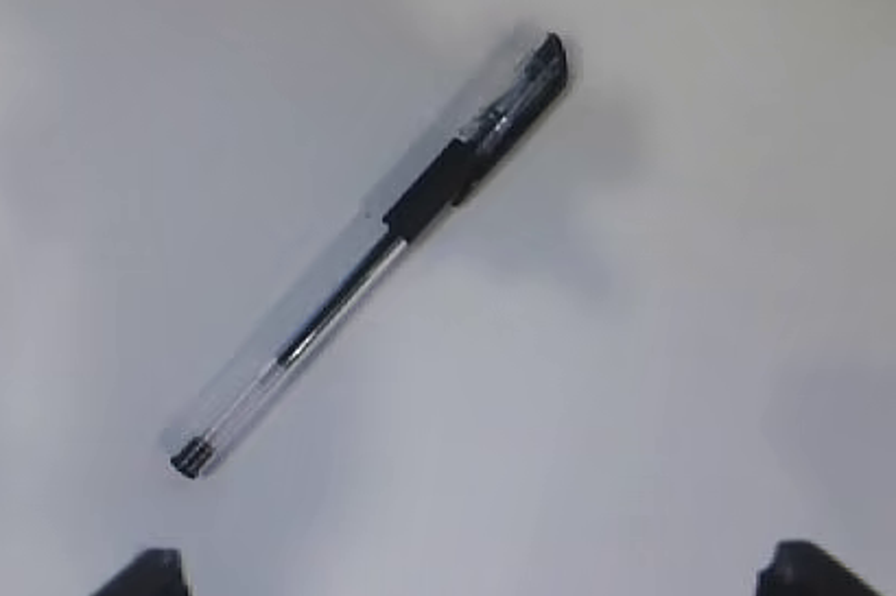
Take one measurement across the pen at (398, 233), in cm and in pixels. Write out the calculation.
Physical size ≈ 14.8 cm
Edge pixels: (183, 472), (564, 51)
Apparent size = sqrt((564 - 183)^2 + (472 - 51)^2) = 568 px
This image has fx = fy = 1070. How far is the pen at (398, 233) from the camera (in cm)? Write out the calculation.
Distance = focal length * physical size / apparent size = 1070 * 14.8 / 568 = 27.9 cm
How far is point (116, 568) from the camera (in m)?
0.277
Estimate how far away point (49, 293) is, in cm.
27.5
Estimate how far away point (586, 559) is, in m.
0.292
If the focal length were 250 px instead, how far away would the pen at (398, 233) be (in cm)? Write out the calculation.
Distance = focal length * physical size / apparent size = 250 * 14.8 / 568 = 6.5 cm
